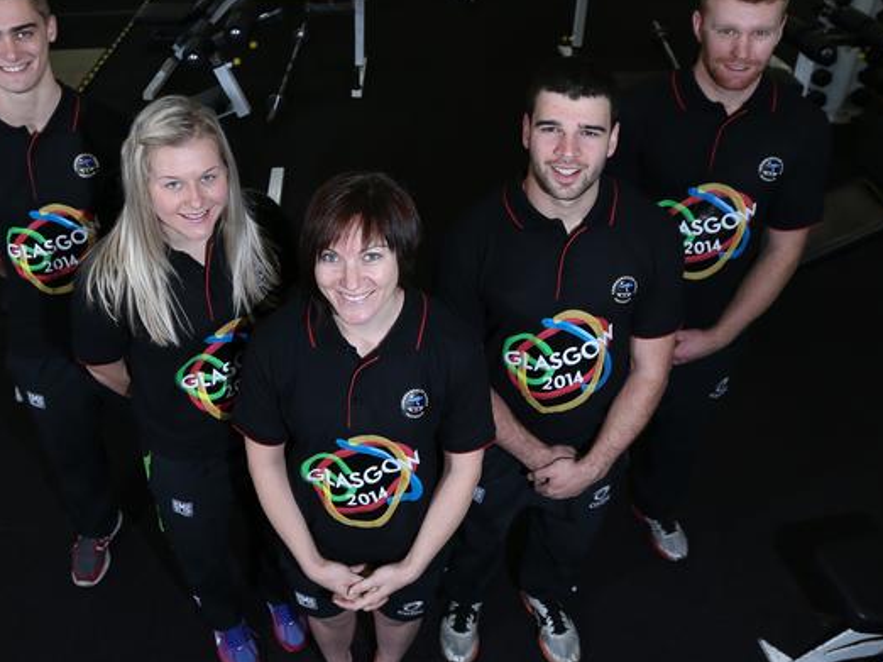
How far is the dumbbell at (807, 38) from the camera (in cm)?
420.3
